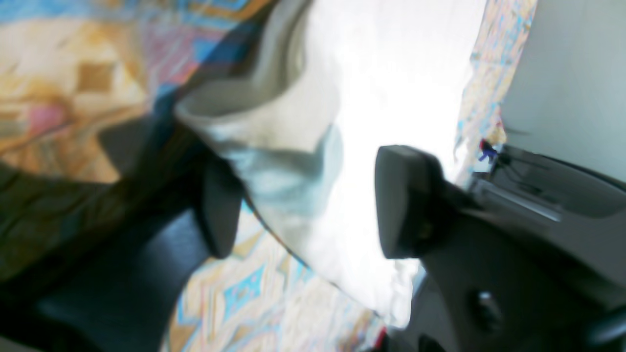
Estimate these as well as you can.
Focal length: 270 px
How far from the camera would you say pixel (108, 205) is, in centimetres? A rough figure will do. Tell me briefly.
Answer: Pixel (108, 205) sits about 8cm away.
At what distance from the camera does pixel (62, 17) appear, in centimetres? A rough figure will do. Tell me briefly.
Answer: It's about 6cm away.
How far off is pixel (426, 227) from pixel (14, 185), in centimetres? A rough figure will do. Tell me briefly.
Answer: Around 11cm.
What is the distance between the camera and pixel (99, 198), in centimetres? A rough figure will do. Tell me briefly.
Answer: It's about 8cm away.
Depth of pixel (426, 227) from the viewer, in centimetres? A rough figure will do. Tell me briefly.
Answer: 8cm, roughly.
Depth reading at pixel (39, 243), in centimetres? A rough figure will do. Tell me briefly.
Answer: Estimated at 7cm.
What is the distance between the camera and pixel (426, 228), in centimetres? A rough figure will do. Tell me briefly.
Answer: Approximately 8cm.
